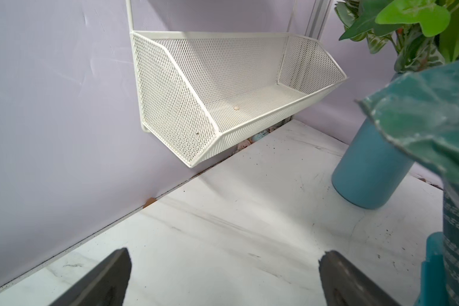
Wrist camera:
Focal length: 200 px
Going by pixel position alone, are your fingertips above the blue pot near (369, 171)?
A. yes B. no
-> B. no
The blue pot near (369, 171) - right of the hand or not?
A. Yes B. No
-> A. Yes
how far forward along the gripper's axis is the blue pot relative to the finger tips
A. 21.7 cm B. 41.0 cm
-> A. 21.7 cm
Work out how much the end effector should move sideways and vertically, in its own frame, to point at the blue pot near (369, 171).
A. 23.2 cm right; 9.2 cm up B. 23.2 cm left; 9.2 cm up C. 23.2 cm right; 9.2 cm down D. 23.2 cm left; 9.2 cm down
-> C. 23.2 cm right; 9.2 cm down
